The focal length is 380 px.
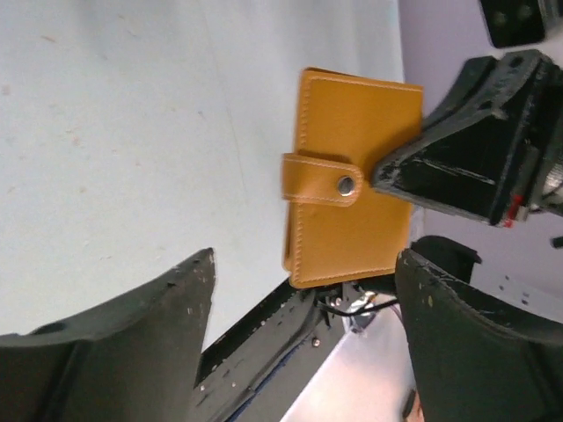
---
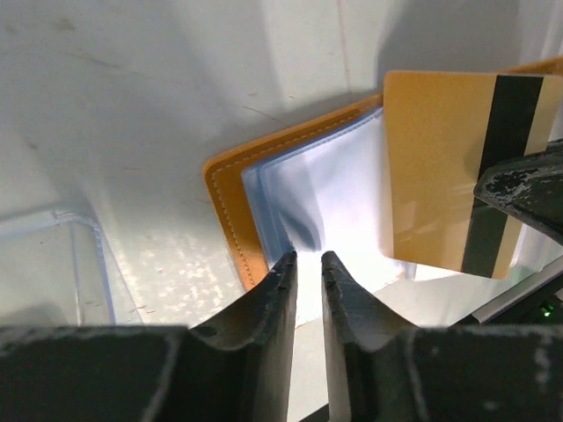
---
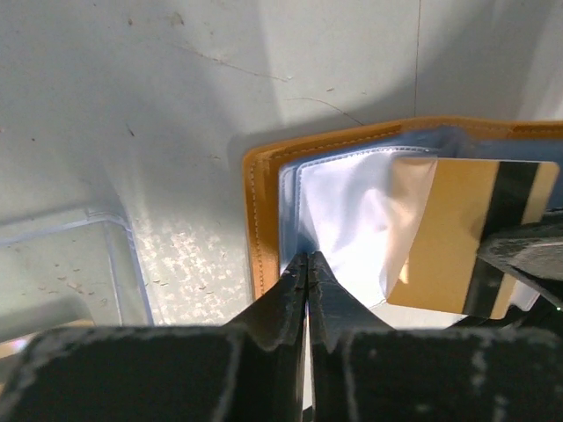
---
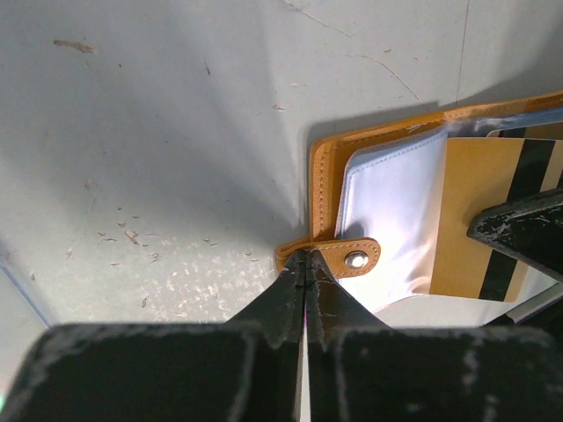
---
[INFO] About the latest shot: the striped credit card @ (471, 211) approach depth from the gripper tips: 3 cm
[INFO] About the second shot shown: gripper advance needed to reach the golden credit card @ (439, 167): 2 cm
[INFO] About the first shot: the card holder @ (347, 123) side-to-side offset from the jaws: right by 2 cm
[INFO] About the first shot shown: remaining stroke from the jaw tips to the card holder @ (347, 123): 7 cm
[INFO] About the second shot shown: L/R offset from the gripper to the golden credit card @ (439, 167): right by 5 cm
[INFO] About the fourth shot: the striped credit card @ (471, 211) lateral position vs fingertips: right by 8 cm
